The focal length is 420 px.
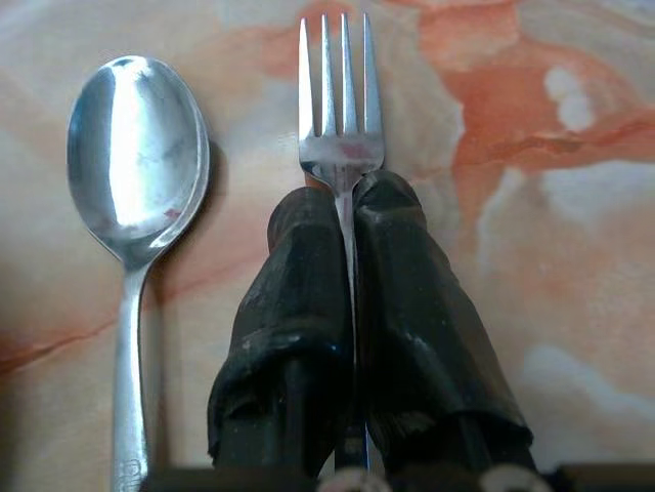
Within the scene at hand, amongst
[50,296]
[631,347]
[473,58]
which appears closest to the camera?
[631,347]

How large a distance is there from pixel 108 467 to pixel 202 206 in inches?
2.50

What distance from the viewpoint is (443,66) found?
130 mm

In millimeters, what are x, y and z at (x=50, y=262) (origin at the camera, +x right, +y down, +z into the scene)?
(-76, 6, 114)

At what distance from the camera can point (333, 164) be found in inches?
4.61

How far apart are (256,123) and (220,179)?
0.021 m

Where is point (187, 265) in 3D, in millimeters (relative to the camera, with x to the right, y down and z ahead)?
(-36, 6, 107)

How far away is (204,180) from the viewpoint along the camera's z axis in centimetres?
11.2

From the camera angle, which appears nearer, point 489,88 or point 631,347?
point 631,347

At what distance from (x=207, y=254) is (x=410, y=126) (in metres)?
0.068

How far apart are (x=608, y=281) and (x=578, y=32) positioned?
86 mm

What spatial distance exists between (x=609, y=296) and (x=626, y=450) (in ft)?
0.103

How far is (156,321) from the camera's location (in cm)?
10.2

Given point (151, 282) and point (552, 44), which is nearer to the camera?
point (151, 282)

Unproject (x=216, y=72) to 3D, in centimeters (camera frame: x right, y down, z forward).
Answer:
(-3.7, -5.7, 13.9)

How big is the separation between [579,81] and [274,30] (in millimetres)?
99

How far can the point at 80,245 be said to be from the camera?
0.115 m

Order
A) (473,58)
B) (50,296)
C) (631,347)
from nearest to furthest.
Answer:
(631,347)
(50,296)
(473,58)

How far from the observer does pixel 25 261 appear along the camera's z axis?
0.379 ft

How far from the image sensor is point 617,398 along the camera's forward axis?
3.37 inches

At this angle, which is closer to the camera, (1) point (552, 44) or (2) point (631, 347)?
(2) point (631, 347)

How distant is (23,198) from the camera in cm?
12.6

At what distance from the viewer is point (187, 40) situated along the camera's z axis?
0.494ft
